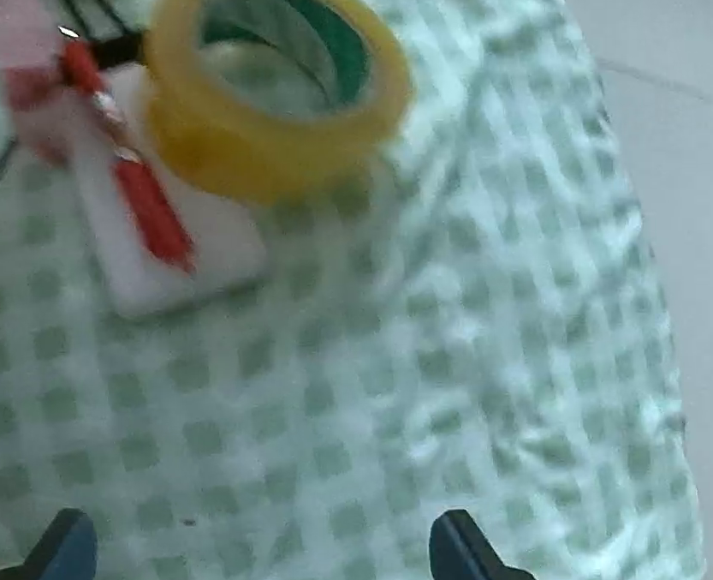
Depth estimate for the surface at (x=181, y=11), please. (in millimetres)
The camera is 183 mm from the surface at (x=181, y=11).

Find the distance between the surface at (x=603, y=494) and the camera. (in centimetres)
About 25.3 cm from the camera.

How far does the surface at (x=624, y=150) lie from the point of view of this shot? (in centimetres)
Roughly 31.2 cm.

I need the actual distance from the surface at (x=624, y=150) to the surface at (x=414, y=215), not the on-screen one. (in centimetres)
17.7 cm

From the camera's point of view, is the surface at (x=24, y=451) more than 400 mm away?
nope

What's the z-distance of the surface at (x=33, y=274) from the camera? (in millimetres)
Its depth is about 203 mm.

